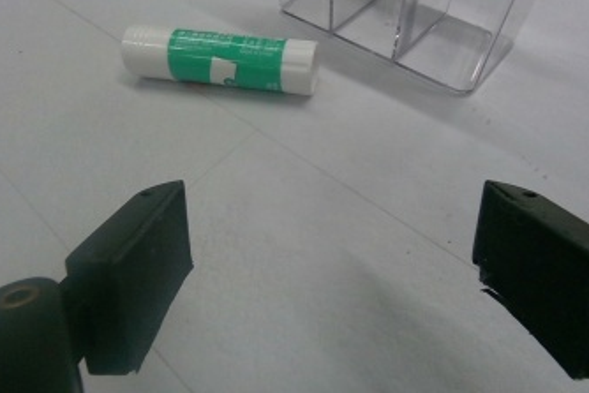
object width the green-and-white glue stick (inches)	0.9
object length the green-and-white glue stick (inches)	3.8
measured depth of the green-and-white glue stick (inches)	7.2
